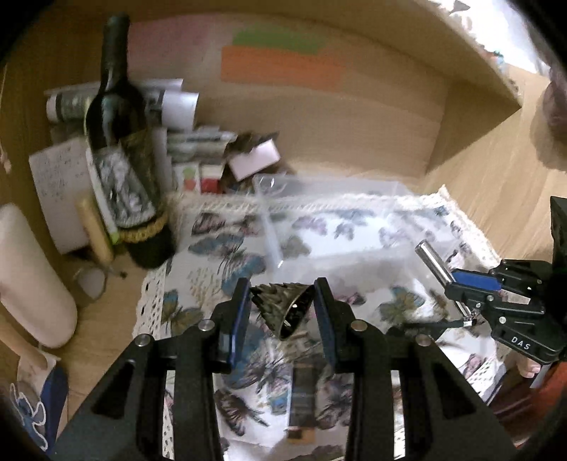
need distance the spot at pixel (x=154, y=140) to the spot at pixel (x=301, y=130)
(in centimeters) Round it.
26 centimeters
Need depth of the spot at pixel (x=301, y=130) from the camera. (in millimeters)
370 millimeters
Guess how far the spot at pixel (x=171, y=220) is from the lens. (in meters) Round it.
0.28 meters
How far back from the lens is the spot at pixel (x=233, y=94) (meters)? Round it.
0.30 meters
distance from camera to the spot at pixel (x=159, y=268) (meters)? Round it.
0.23 meters
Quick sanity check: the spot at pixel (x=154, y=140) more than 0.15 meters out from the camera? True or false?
true
